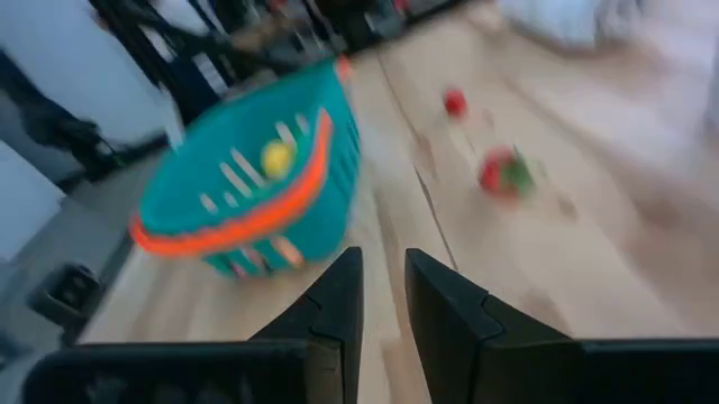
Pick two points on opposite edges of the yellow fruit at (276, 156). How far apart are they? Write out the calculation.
Actual size: about 4.1 cm
Edges: (267, 176), (284, 143)
Size in pixels = sqrt((284 - 267)^2 + (176 - 143)^2) = 37 px
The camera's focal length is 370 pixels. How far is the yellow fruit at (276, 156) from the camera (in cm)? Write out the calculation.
Distance from the camera = focal length * actual size / size in pixels = 370 * 4.1 / 37 = 41.0 cm
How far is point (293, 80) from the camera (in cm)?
40.2
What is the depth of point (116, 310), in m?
0.375
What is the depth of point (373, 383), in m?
0.210
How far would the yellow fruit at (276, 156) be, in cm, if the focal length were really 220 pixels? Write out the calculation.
Distance from the camera = focal length * actual size / size in pixels = 220 * 4.1 / 37 = 24.4 cm
